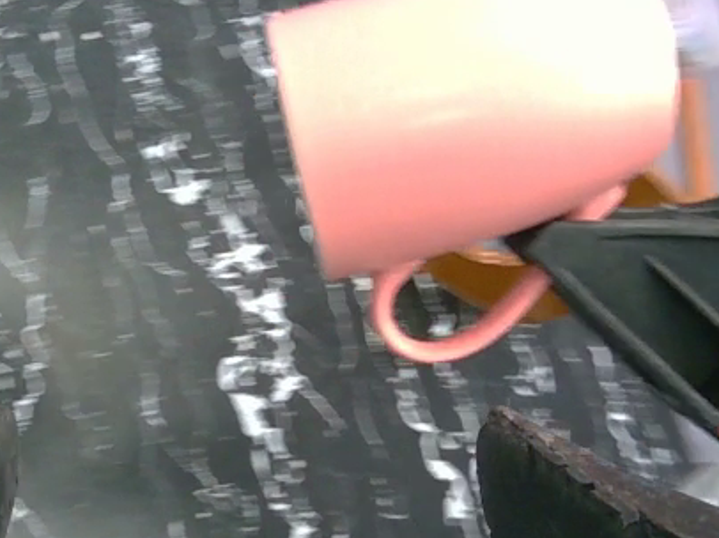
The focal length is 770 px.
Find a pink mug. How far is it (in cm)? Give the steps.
Location: (477, 82)
Endpoints: (304, 199), (676, 114)
Size in the image = √((676 - 304)² + (199 - 114)²) = 382 px
Real size ≈ 10.2 cm
Distance = focal length · real size / size in the image = 770 · 10.2 / 382 = 20.6 cm
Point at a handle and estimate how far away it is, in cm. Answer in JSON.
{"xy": [498, 321], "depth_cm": 24.8}
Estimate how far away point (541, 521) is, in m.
0.114
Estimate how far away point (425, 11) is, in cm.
19.9
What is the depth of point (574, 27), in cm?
19.8
